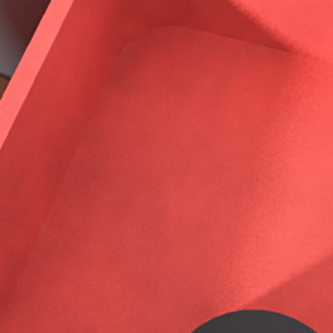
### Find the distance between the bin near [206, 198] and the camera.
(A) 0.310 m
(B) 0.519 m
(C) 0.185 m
(C) 0.185 m

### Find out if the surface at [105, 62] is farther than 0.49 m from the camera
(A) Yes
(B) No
(B) No

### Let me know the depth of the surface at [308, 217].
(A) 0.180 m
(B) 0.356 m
(A) 0.180 m

